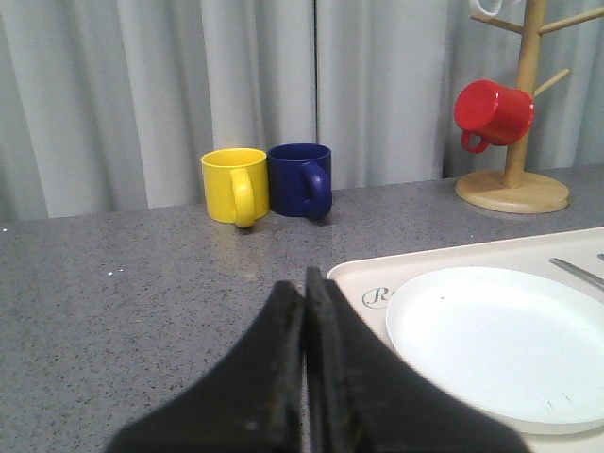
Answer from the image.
[request] What depth does the camera see point (399, 264) at? Measure in m. Just the number.
[reply] 0.493
[request] Quick check: how far is point (405, 138) from point (445, 70)? Measure in m. Just the number.
[reply] 0.112
[request] Tell me which of point (31, 309) and point (445, 70) is more distant from the lens.
[reply] point (445, 70)
[request] Measured from the camera, is point (292, 164) farther than point (488, 58)?
[reply] no
[request] Depth to point (333, 74), please. Measure in m. Just the number.
[reply] 0.651
